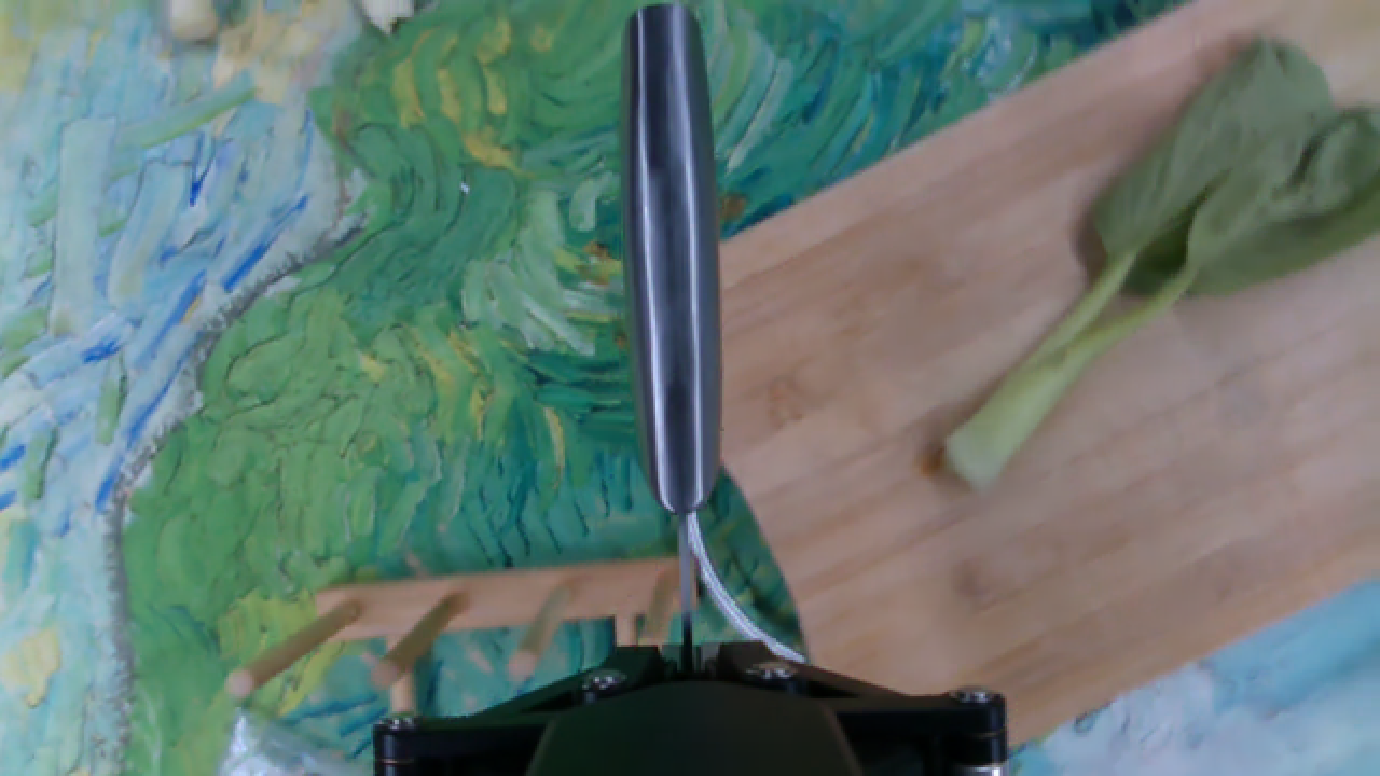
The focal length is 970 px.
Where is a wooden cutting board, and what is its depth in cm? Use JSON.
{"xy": [906, 389], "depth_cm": 37.0}
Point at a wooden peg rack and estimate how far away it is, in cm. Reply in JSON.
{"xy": [432, 615], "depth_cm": 35.5}
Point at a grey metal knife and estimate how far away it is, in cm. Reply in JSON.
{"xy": [671, 279], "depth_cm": 15.9}
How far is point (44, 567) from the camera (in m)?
0.396
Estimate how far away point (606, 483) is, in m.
0.390
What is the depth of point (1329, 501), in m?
0.372
